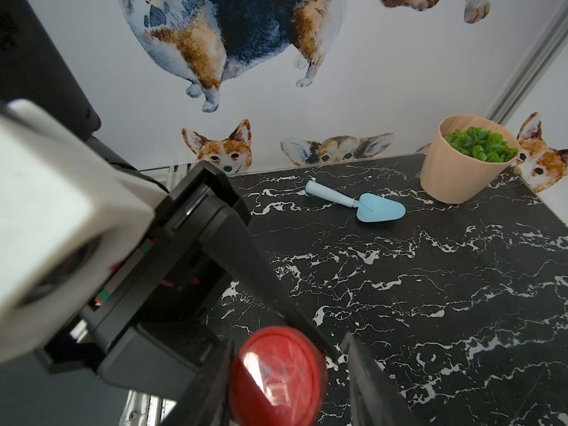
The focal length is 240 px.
Question: sideways move needed to align with the lid at (277, 380) in m?
Answer: 0.005 m to the left

